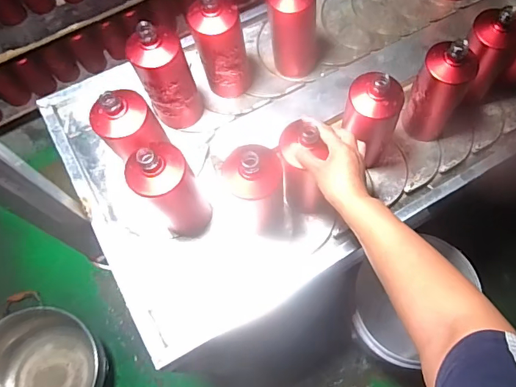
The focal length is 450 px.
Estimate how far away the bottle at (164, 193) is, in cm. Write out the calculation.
Endpoints: (135, 151), (207, 228)
Physical size ≈ 15.8 cm
Size in the image = √((207 - 135)² + (228 - 151)²) = 105 px
Distance from the camera = focal length × physical size / size in the image = 450 × 15.8 / 105 = 67.7 cm
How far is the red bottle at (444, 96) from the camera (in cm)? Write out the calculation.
Endpoints: (464, 39), (414, 139)
Physical size ≈ 18.8 cm
Size in the image = √((464 - 414)² + (139 - 39)²) = 112 px
Distance from the camera = focal length × physical size / size in the image = 450 × 18.8 / 112 = 75.5 cm
